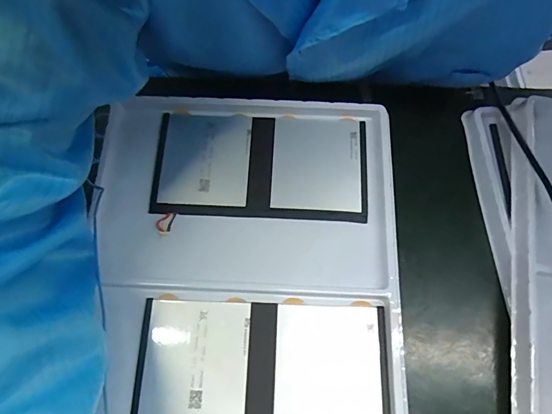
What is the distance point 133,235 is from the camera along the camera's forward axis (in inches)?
12.13

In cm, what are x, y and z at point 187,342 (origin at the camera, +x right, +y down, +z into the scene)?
(-6.3, 9.7, 28.2)

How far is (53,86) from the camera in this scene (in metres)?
0.202

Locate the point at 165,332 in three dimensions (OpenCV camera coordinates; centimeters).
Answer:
(-8.0, 9.1, 28.5)

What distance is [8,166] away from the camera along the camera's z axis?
20.9 centimetres

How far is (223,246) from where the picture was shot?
1.007ft

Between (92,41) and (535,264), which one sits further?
(535,264)

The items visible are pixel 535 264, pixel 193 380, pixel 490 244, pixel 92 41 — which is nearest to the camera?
pixel 92 41

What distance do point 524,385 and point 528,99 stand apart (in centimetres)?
24.4

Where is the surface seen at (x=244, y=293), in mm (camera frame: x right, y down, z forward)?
(-24, 65, 296)

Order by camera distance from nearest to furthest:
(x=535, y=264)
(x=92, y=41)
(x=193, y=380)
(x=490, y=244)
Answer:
1. (x=92, y=41)
2. (x=193, y=380)
3. (x=535, y=264)
4. (x=490, y=244)

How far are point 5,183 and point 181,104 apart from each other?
16.5 cm

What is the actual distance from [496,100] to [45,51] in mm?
368

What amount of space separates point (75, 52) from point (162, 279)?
0.167 m

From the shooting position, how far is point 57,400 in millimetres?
203

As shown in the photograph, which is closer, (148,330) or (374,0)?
(374,0)

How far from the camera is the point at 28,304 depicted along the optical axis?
0.215m

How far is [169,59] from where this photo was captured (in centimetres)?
31.7

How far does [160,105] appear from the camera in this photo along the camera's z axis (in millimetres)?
339

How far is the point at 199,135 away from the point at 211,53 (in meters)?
0.069

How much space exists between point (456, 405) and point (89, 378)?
0.263 meters

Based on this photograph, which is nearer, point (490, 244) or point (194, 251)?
point (194, 251)

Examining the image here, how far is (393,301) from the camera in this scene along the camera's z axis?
11.34 inches
